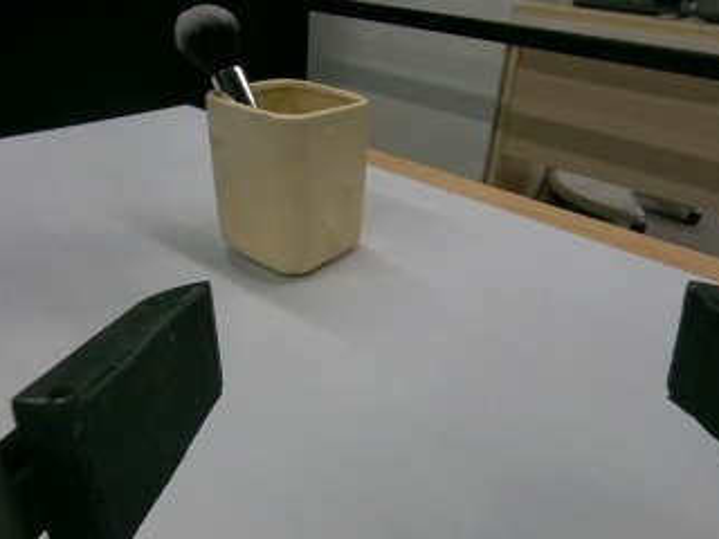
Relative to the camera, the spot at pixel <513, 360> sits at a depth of 268 millimetres.
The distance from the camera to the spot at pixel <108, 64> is 1011 millimetres.
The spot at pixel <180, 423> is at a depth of 82 millimetres.
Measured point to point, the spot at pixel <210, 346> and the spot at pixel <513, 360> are 213 millimetres apart.
